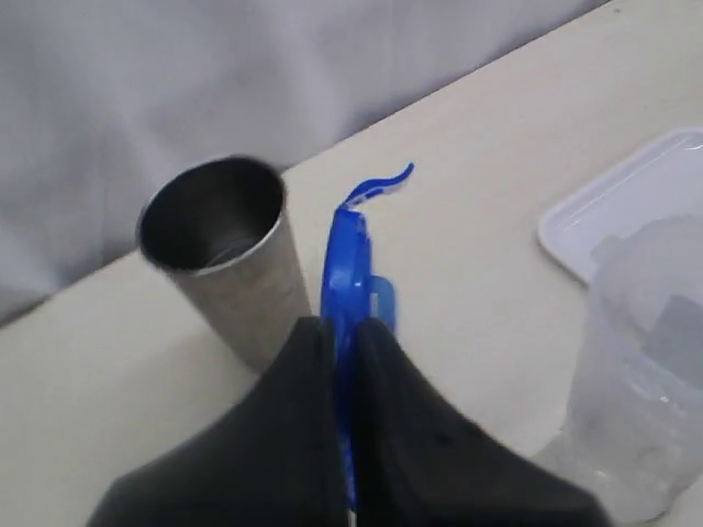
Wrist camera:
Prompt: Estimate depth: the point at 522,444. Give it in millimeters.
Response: Around 338 millimeters

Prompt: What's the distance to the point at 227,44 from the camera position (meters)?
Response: Around 0.447 meters

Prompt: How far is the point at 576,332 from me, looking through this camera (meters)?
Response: Around 0.379 meters

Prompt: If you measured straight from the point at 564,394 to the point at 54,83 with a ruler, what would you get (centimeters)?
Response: Around 41.5 centimeters

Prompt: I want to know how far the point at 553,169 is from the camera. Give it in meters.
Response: Around 0.484 meters

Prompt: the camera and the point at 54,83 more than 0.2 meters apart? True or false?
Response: True

